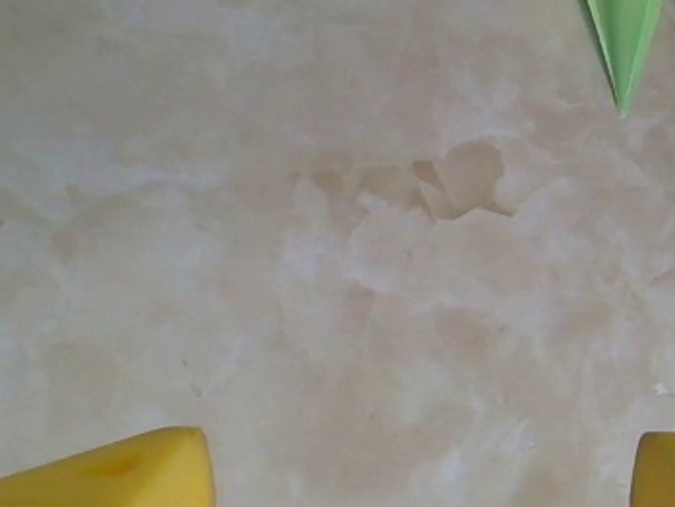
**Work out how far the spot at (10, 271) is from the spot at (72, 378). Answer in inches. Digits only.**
1.2

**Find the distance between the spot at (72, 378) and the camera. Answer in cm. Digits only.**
20.1

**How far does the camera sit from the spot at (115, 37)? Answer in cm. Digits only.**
20.7

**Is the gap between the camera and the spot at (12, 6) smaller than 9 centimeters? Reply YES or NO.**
NO

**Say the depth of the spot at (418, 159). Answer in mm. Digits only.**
252

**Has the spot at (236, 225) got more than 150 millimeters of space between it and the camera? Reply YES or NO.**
YES

